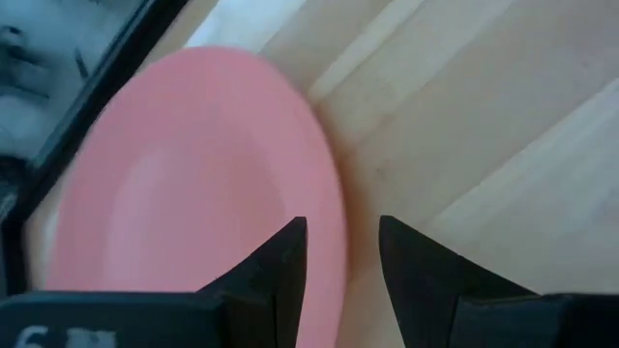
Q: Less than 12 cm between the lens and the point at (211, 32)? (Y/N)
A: N.
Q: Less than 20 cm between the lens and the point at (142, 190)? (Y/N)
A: N.
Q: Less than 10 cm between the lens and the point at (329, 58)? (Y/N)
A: N.
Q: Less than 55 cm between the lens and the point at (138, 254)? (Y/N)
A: Y.
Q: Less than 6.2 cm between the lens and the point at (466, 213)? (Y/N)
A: N.
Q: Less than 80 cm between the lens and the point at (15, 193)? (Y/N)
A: Y.
